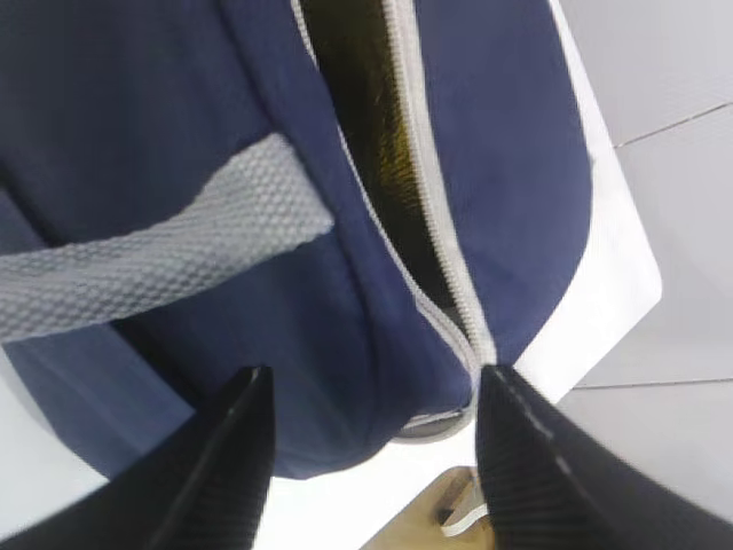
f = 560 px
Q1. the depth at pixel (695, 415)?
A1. It's roughly 0.766 metres from the lens.

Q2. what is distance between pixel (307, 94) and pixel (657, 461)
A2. approx 0.892 metres

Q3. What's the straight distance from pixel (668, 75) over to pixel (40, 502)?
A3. Just about 0.806 metres.

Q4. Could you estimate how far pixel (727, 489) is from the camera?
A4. About 0.749 metres from the camera.

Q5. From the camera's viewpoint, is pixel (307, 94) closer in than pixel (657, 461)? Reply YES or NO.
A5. YES

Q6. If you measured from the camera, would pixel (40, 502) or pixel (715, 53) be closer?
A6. It's pixel (40, 502).

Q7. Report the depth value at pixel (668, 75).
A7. Its depth is about 0.740 metres.

